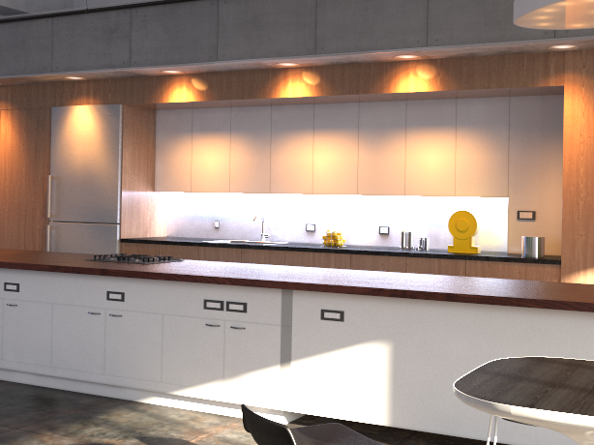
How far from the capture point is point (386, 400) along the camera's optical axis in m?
5.28

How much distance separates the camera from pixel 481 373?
2.71m

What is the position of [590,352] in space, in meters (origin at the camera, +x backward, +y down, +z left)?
(-4.71, 0.71, -1.61)

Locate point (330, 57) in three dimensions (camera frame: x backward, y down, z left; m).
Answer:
(-7.34, -1.42, -0.29)

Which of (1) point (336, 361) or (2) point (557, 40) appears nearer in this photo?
(1) point (336, 361)

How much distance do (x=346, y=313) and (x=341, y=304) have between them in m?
0.07

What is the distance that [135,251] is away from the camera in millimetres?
8834

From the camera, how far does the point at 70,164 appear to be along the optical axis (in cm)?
915

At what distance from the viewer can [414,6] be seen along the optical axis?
270 inches

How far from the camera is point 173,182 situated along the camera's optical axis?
9.27 meters

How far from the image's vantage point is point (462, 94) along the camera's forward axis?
7.47 meters

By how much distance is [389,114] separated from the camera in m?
8.08

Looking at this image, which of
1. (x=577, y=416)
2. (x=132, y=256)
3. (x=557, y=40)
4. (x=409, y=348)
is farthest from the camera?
(x=132, y=256)

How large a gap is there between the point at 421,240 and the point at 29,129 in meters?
4.58

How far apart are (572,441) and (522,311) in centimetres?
75

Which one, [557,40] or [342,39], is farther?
[342,39]

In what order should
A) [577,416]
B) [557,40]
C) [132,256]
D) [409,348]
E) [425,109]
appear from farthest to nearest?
[425,109]
[132,256]
[557,40]
[409,348]
[577,416]

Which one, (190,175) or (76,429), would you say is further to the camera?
(190,175)

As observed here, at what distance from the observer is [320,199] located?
343 inches

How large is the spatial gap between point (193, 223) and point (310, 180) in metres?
1.63

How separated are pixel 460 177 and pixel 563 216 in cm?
121

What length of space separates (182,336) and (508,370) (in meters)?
3.55

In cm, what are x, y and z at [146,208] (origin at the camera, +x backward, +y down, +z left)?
(-928, -15, 163)
